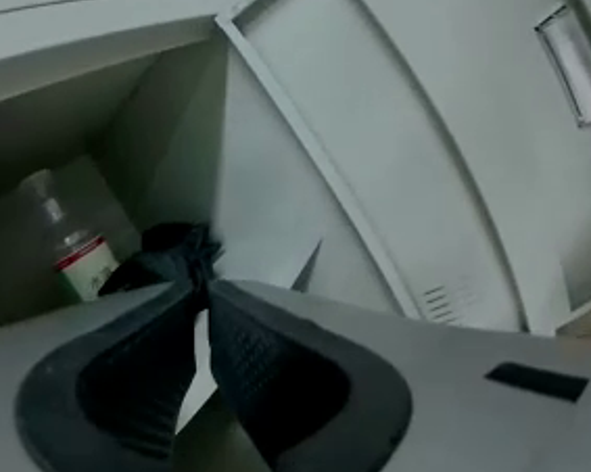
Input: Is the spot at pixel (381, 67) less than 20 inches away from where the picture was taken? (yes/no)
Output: Yes
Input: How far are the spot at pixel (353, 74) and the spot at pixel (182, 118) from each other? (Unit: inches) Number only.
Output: 7.5
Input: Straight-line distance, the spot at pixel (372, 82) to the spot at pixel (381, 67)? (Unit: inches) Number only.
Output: 0.5
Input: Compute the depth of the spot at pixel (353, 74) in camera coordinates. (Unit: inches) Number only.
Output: 9.0
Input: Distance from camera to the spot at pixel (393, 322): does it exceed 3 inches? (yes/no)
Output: Yes
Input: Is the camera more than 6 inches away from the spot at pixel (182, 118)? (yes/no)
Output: Yes
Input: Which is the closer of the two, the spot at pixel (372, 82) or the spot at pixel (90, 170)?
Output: spot at pixel (372, 82)
